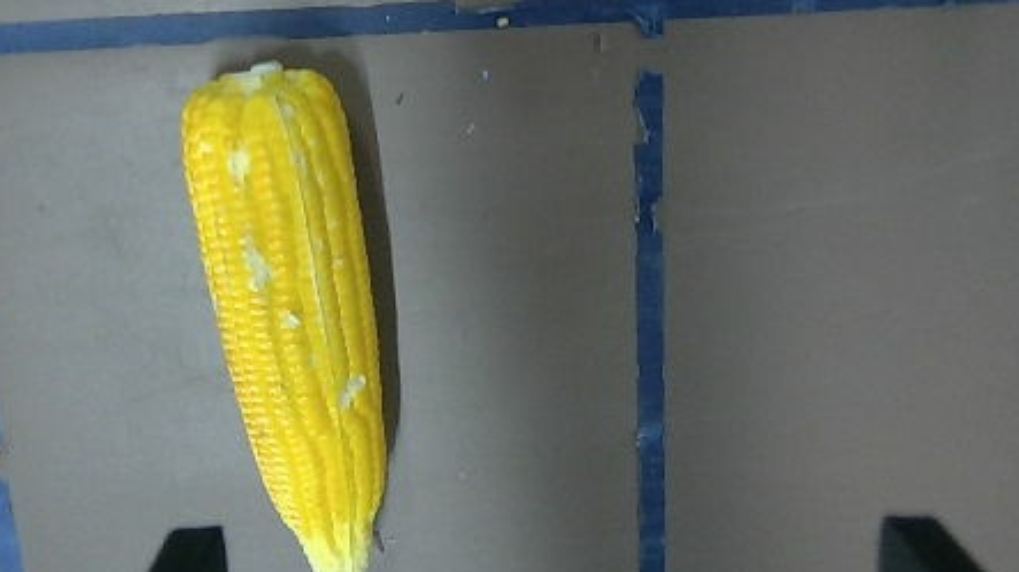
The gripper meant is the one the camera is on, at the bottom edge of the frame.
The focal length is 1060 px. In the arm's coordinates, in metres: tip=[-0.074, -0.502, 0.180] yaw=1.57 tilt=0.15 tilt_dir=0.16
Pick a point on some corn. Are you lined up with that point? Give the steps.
Corn: pixel (267, 161)
Going straight down, the gripper lands at: (482, 180)
Offset right in the picture ≈ -0.065 m
Offset up in the picture ≈ 0.020 m
Picture right, in the arm's axes = (cos(yaw), sin(yaw)) = (cos(1.57), sin(1.57)) = (0.001, 1.000)
Picture up, in the arm's axes = (-sin(yaw), cos(yaw)) = (-1.000, 0.001)
Move = offset right × picture right + offset up × picture up = -0.065 × (0.001, 1.000) + 0.020 × (-1.000, 0.001) = (-0.020, -0.065) m
Goal = tip + move = (-0.074, -0.502) + (-0.020, -0.065) = (-0.094, -0.567) m
Distance to move = √((-0.020)² + (-0.065)²) = 0.068 m
Lined up (within 0.02 m)? 0.068 ≥ 0.02, so no
